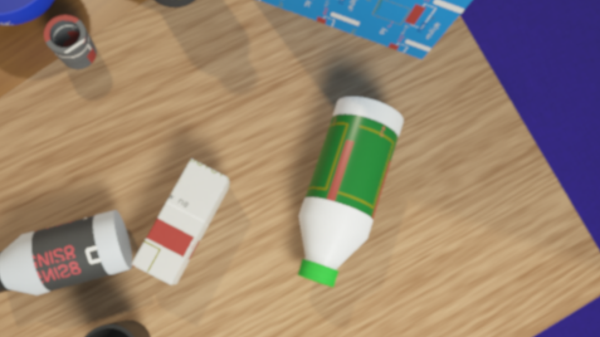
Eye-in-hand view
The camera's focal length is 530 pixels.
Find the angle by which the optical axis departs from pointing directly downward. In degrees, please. 13 degrees
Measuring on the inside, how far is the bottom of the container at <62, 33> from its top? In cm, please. 3.0 centimetres
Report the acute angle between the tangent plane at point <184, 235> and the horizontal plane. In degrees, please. 0 degrees
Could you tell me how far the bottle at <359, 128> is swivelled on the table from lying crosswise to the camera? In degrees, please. 71 degrees
